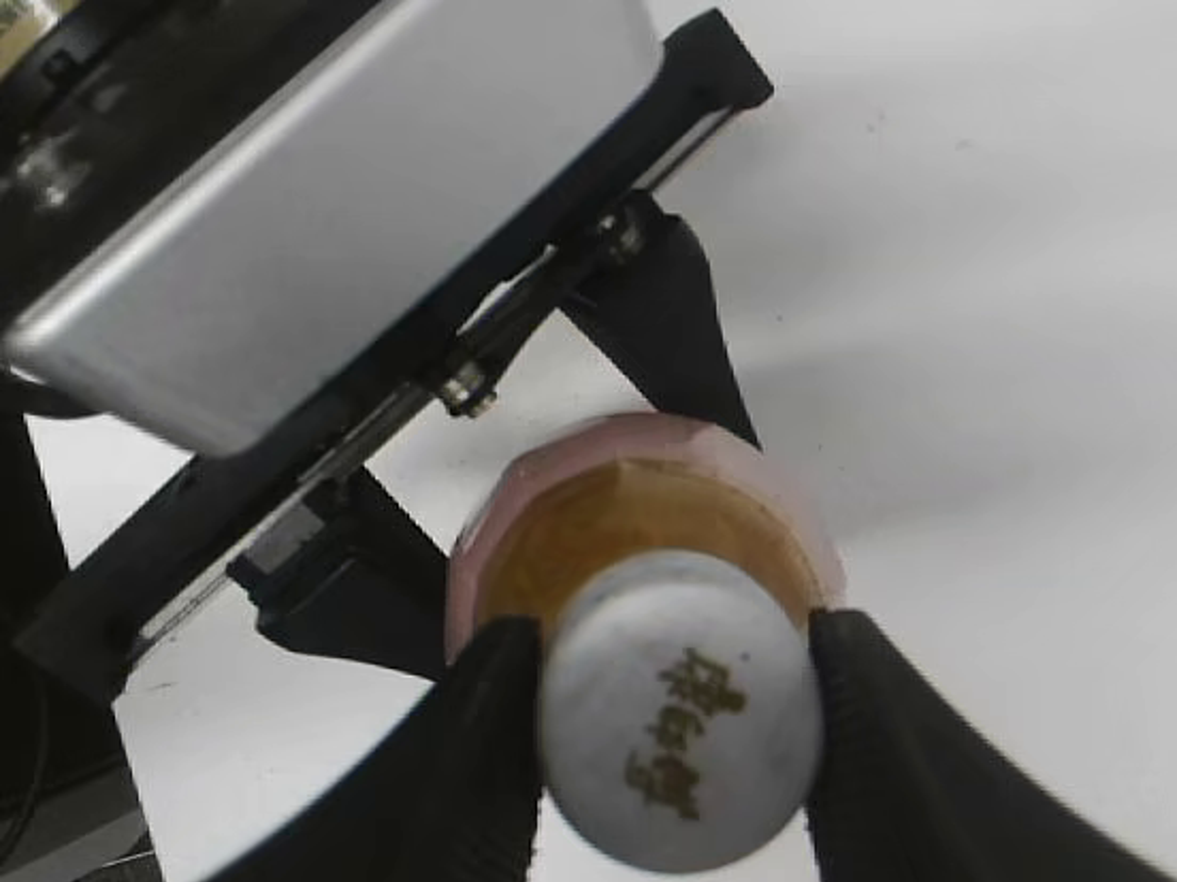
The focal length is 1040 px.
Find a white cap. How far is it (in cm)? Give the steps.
Position in the image: (679, 691)
Edge pixels: (681, 552), (681, 872)
Span in the image = 872 − 552 = 320 px
Real span ≈ 3.3 cm
Distance from the camera = focal length × real span ÷ span in the image = 1040 × 3.3 ÷ 320 = 10.7 cm
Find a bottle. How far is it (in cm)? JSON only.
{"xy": [670, 565], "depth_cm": 11.3}
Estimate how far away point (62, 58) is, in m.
0.137
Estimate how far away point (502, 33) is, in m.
0.103
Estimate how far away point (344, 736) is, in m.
0.324
